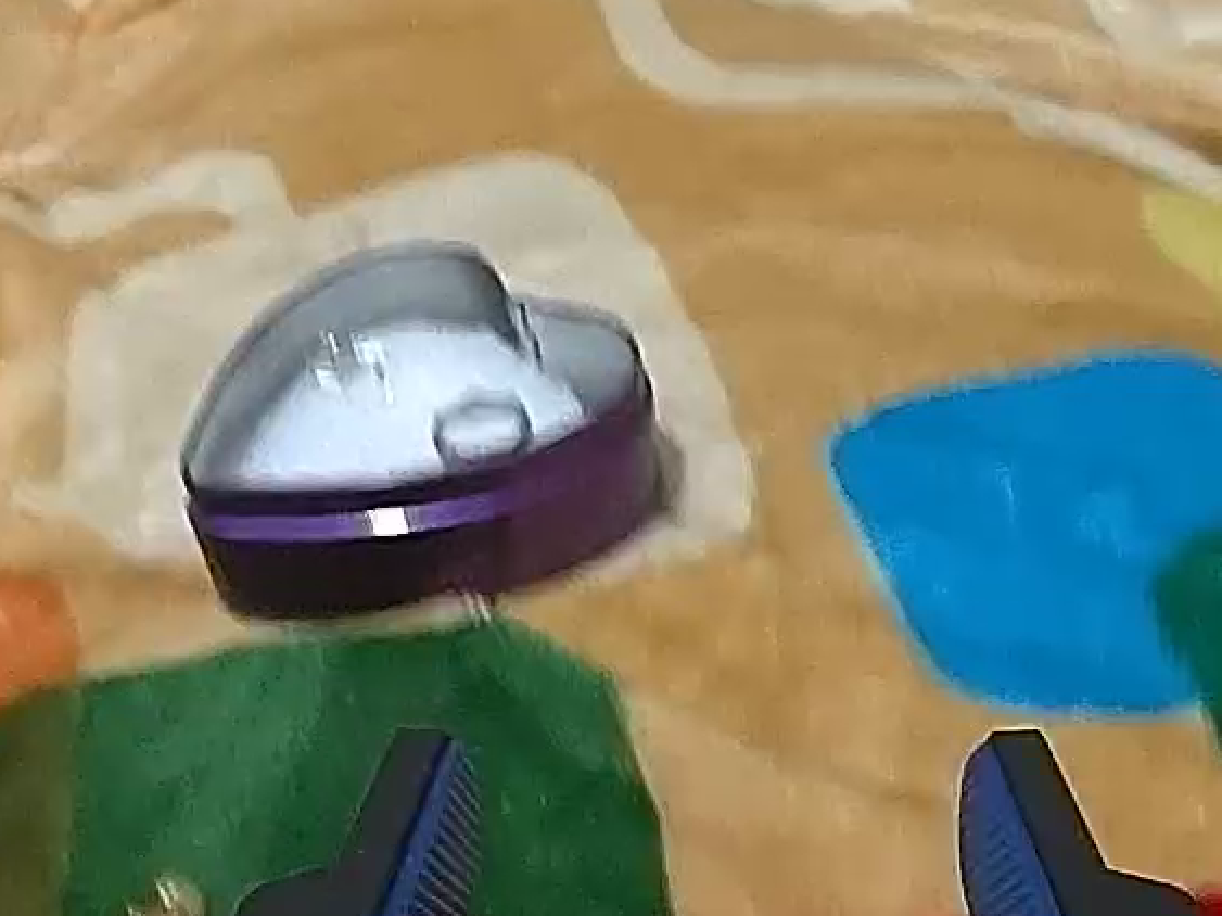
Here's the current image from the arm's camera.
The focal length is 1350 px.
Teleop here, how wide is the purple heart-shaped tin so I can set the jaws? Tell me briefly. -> I'd put it at 0.098 m.
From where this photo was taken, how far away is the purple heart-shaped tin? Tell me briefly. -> Somewhere near 0.258 m.
